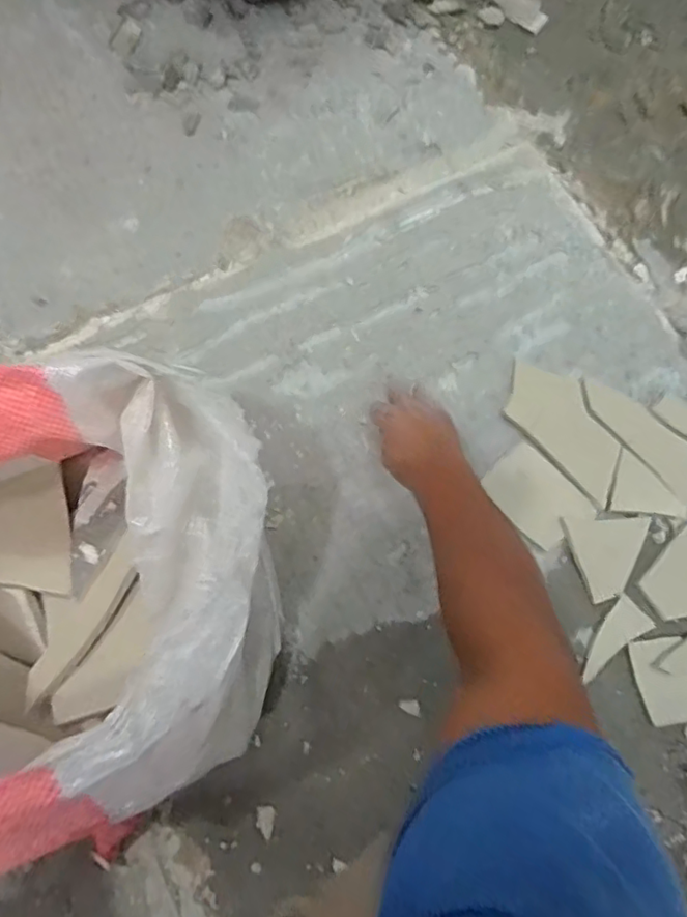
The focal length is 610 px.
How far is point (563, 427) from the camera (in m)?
0.72
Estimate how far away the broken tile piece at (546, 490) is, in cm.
69.4
